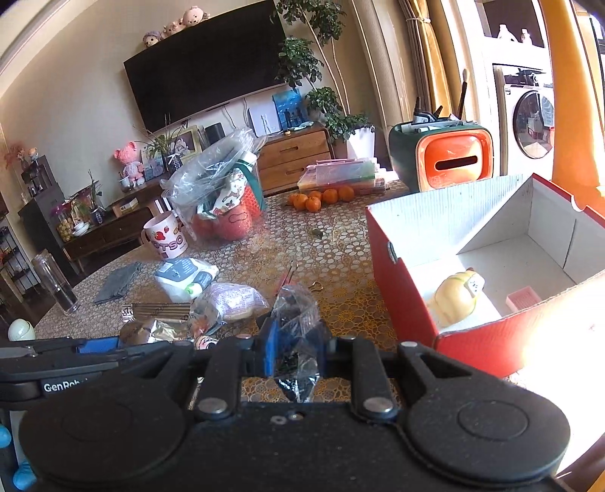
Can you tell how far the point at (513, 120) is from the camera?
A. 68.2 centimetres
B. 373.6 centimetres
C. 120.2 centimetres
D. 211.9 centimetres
C

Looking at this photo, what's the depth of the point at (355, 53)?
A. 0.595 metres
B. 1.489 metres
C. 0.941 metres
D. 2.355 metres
B

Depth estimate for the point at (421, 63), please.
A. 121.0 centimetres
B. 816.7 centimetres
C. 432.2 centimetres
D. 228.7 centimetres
A

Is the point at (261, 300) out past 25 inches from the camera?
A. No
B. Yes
A

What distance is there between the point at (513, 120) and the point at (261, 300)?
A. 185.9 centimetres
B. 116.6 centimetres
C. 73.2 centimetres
A

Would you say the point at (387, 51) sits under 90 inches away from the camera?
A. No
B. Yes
B

